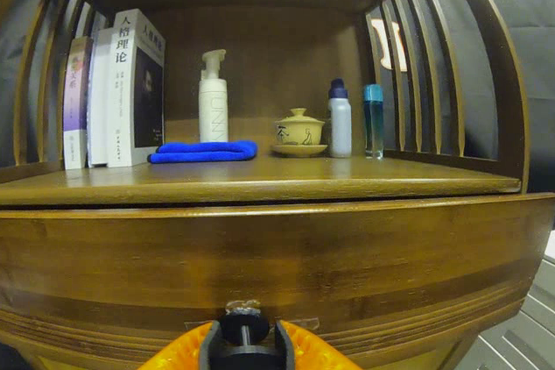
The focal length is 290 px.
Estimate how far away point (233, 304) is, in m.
0.162
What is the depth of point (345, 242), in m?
0.157
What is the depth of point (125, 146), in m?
0.334
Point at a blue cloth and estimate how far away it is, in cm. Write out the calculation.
Position in the image: (210, 151)
Endpoints: (152, 153), (256, 149)
Size in the image = √((256 − 152)² + (153 − 149)²) = 104 px
Physical size ≈ 13.7 cm
Distance = focal length × physical size ÷ size in the image = 290 × 13.7 ÷ 104 = 38.2 cm
